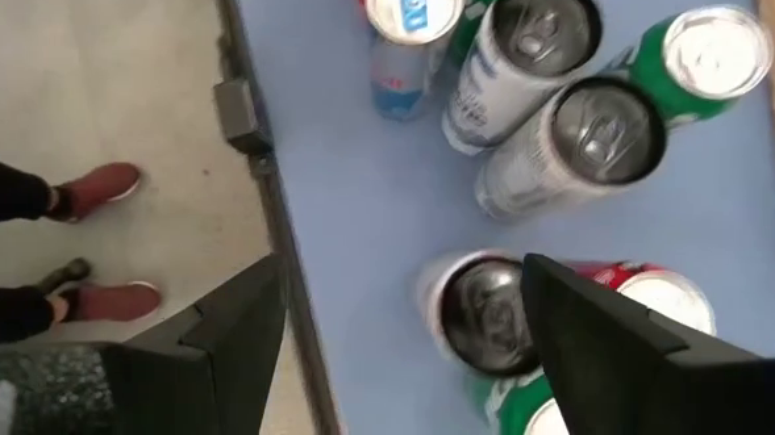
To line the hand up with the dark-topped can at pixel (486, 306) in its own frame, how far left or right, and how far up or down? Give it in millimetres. You'd move 38 mm to the right and 49 mm down.
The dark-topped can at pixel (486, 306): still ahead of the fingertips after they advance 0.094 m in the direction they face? No
